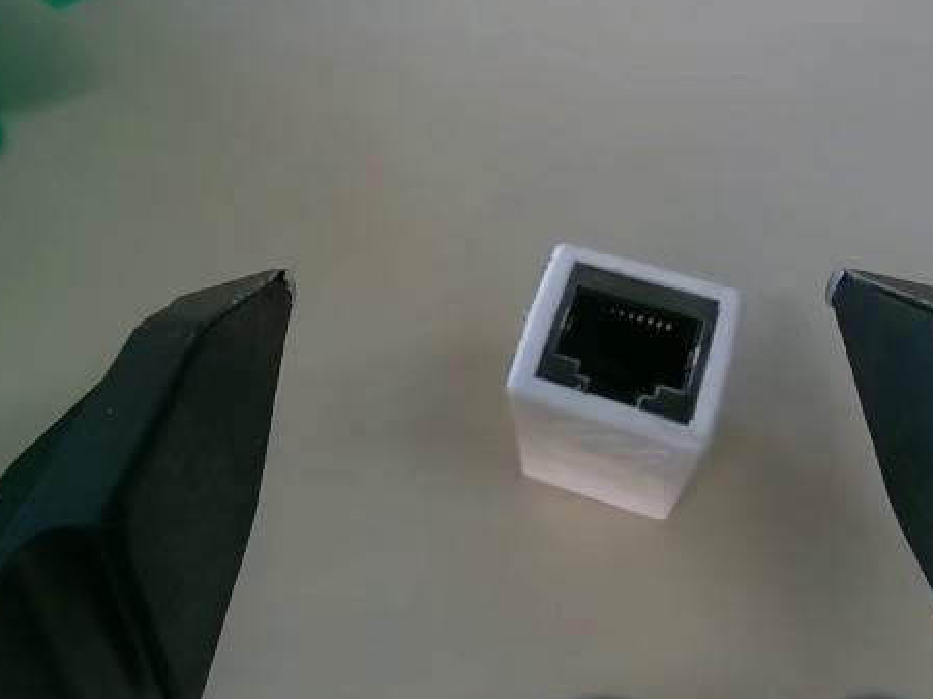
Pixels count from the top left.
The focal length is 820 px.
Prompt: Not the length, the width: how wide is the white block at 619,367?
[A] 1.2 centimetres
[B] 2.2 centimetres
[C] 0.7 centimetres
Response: B

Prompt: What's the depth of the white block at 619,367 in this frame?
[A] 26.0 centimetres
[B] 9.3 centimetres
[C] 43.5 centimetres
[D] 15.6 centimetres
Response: B

